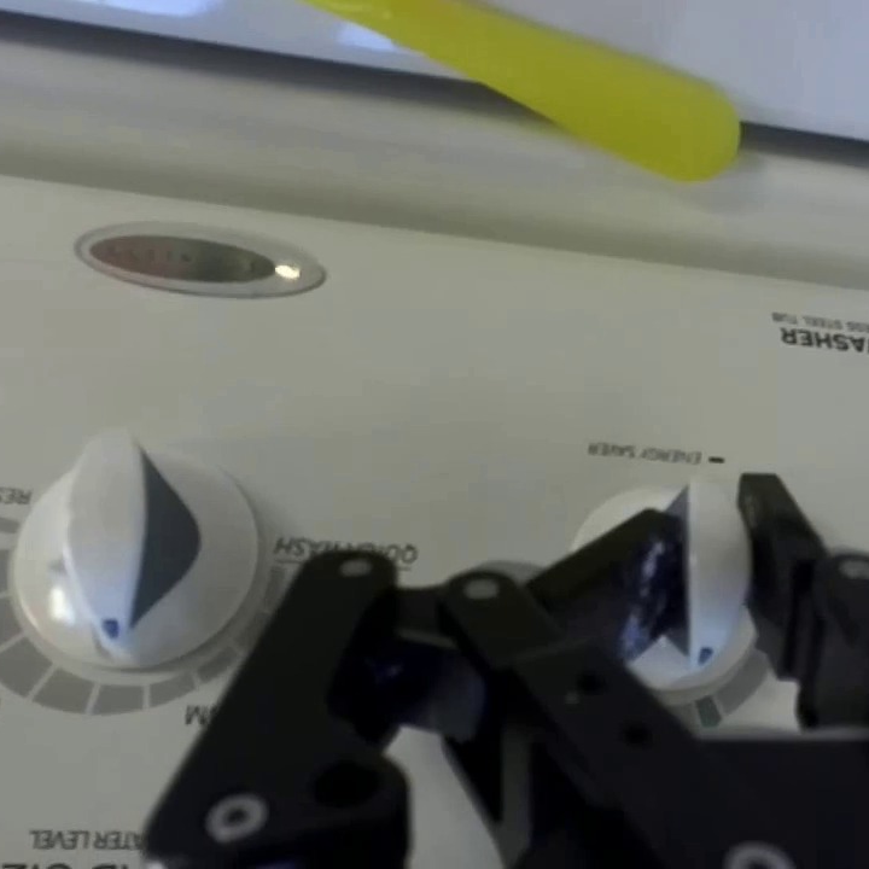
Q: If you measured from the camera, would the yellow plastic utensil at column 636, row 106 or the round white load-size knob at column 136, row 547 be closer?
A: The round white load-size knob
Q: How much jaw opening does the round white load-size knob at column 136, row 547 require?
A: Approximately 39 millimetres
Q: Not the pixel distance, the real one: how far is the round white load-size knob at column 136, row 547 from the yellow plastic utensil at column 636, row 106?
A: Approximately 148 millimetres
